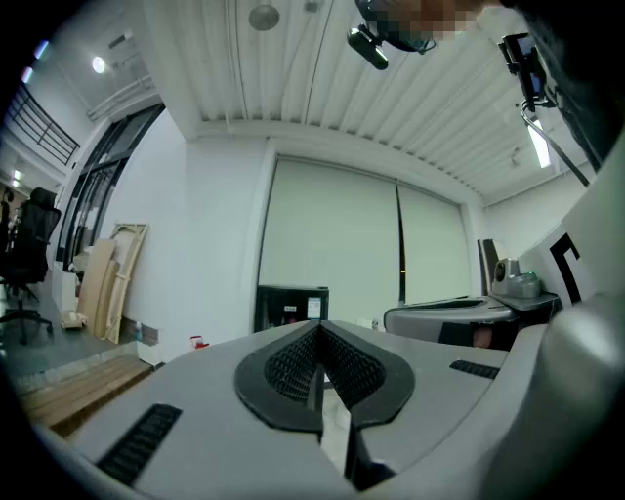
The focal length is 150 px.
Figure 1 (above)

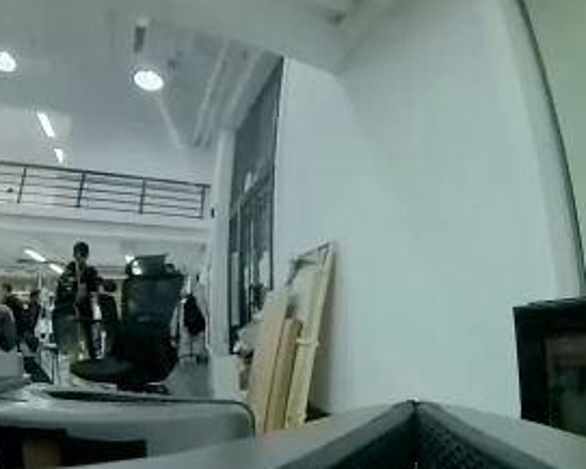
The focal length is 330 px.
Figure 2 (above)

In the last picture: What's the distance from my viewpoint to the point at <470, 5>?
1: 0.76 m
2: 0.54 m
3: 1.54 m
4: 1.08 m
4
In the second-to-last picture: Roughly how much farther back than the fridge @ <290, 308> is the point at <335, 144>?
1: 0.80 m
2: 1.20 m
1
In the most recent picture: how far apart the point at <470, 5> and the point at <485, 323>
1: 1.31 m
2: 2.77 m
1
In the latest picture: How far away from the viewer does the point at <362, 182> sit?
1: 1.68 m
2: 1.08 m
1
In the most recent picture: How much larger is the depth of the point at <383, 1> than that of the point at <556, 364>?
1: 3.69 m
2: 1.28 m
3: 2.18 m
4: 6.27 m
2
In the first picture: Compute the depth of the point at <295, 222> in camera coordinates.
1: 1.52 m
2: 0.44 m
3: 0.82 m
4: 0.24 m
1
